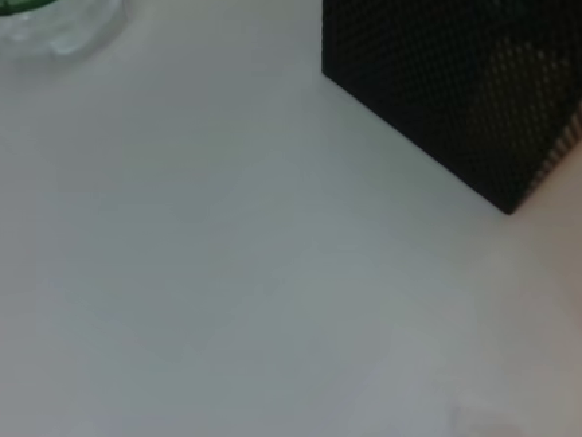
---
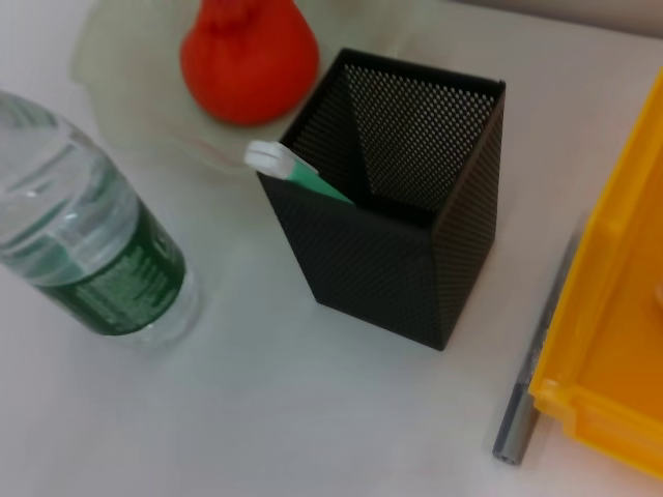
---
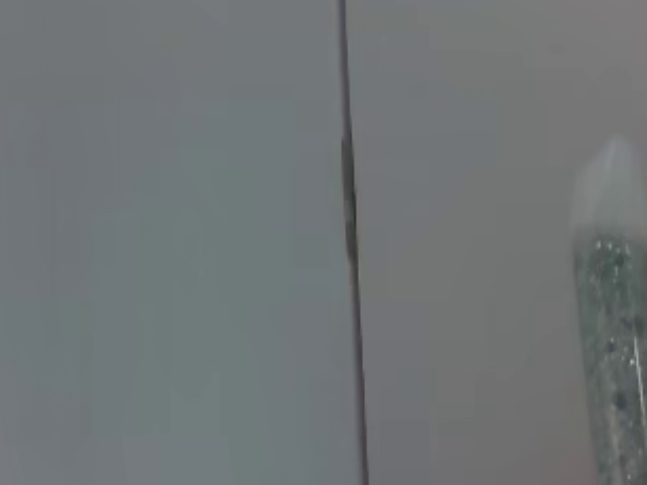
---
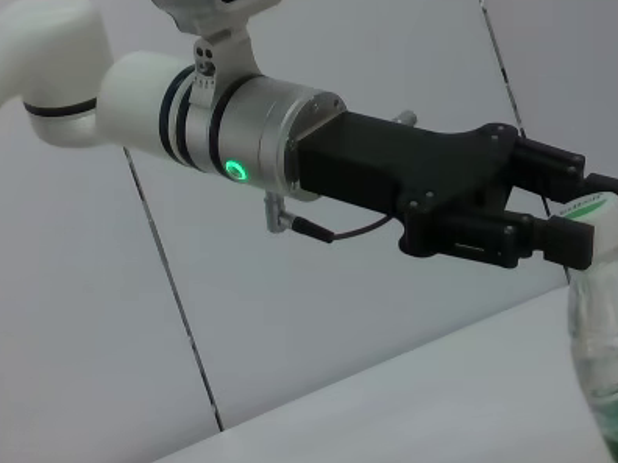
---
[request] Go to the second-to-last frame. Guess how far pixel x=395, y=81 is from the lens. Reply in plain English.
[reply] Pixel x=395, y=81 is at a depth of 0.466m.
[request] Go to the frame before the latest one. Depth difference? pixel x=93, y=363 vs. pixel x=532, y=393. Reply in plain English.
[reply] Measured from the camera, pixel x=93, y=363 sits behind pixel x=532, y=393 by 0.192m.
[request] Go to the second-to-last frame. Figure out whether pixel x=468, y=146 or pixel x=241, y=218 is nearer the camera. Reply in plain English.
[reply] Between pixel x=468, y=146 and pixel x=241, y=218, the nearer to the camera turns out to be pixel x=468, y=146.
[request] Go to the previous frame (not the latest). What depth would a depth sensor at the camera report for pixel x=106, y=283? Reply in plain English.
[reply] Pixel x=106, y=283 lies at roughly 0.615m from the camera.
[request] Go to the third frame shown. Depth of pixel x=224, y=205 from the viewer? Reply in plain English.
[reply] Pixel x=224, y=205 is at a depth of 0.544m.
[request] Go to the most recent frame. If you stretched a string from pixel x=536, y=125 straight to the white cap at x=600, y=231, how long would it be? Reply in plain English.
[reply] In the real scene, pixel x=536, y=125 and the white cap at x=600, y=231 are separated by 0.594m, point to point.
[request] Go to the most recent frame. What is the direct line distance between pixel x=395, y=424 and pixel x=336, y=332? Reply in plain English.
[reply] Going straight from pixel x=395, y=424 to pixel x=336, y=332 covers 0.200m.
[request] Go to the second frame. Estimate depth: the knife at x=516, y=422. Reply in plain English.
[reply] By my estimate, the knife at x=516, y=422 is 0.268m from the camera.
